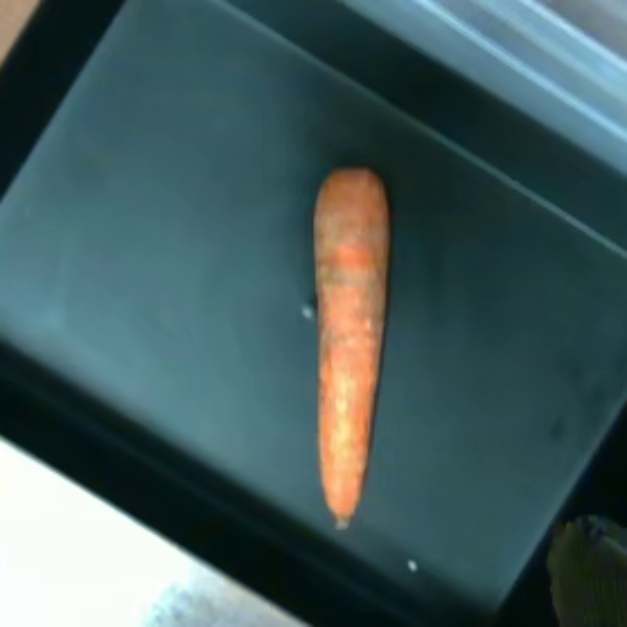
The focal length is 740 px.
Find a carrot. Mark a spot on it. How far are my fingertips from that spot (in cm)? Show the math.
Where the fingertips would meet: pixel (257, 558), depth ≈ 9.5 cm
Carrot: pixel (352, 210), depth ≈ 25.8 cm
Forward = object depth - fingertip depth = 25.8 - 9.5 = 16.3 cm
Right of the fingertips ≈ 3.2 cm
Down from the fingertips ≈ -6.5 cm
Straight-line distance = √(forward² + right² + down²) = √(16.3² + 3.2² + (-6.5)²) = 17.8 cm
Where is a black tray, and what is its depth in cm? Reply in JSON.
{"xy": [86, 301], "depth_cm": 28.2}
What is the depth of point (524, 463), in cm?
28.4
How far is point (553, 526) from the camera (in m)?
0.28
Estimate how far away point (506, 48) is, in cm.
20.5
